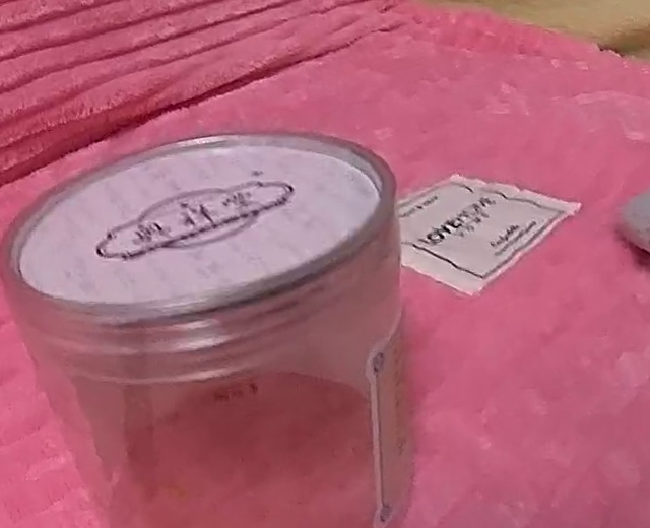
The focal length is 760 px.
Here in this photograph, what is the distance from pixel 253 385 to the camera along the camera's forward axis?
14.7cm

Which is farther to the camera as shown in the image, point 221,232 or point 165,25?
point 165,25

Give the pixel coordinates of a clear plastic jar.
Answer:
(226, 368)

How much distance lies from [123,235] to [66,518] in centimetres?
9.4

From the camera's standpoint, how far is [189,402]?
14.6 cm

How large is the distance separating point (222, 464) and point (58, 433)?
0.366ft

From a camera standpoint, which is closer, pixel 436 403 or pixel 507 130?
pixel 436 403

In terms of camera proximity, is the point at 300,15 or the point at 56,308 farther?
the point at 300,15

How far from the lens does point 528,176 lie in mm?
371

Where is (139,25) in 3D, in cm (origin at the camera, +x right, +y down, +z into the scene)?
(-12.6, -16.8, 49.9)

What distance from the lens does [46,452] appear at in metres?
0.232

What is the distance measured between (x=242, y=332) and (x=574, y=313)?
162mm

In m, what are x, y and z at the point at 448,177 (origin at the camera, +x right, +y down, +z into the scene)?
(0.061, -0.044, 0.376)

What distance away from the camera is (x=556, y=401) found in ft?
0.743

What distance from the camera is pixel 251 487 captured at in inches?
6.15

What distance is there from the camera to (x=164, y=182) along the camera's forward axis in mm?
188

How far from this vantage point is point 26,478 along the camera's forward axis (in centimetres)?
22.2

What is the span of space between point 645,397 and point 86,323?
6.71 inches
